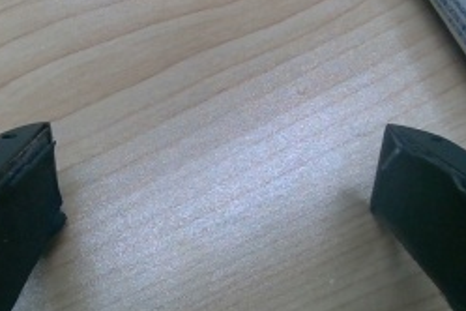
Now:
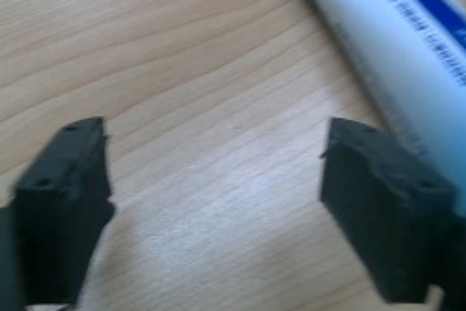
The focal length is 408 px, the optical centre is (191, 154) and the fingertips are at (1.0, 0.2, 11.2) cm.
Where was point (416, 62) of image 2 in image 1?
out of view
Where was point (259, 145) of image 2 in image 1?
[329, 114]
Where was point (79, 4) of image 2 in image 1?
out of view
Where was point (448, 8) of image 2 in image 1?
out of view
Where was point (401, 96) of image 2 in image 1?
out of view
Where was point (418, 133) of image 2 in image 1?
out of view
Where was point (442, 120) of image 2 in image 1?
out of view
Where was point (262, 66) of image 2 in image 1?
[334, 21]
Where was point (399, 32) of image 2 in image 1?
out of view
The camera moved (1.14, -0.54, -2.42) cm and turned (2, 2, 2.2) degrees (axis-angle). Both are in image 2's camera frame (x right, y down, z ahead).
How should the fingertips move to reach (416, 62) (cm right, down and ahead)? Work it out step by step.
Match in image 1: out of view, so can't triangulate
Depth by eye ≈ 12.7 cm
Right of the camera = (x − centre x) × depth / focal length = (416 − 191) × 12.7 / 408 = 7.0 cm
Down from the camera = (y − centre y) × depth / focal length = (62 − 154) × 12.7 / 408 = -2.9 cm
From the fingertips = (right, down, depth) − fingertips = (7.0, -2.9, 12.7) − (1.0, 0.2, 11.2) = (6.0, -3.1, 1.5) cm
Between the fingers? no
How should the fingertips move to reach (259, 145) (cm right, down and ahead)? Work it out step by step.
Match in image 1: (329, 114)
Lens distortion: small
Without the rotation = (329, 114) rotated by (-2, -2, -2.2) degrees = (312, 124)
Disparity in x = 312 − 259 = 53 px
Pixels from centre = 312 − 191 = 121 px
Depth = (focal length × move right − pixels from centre × move ahead) / disparity = (408 × 1.14 − 121 × (-2.42)) / 53 = (465.12 − (-292.82)) / 53 = 757.94 / 53 = 14.3 cm
Right of the camera = (x − centre x) × depth / focal length = (259 − 191) × 14.3 / 408 = 2.4 cm
Down from the camera = (y − centre y) × depth / focal length = (145 − 154) × 14.3 / 408 = -0.3 cm
From the fingertips = (right, down, depth) − fingertips = (2.4, -0.3, 14.3) − (1.0, 0.2, 11.2) = (1.4, -0.5, 3.1) cm
Between the fingers? no
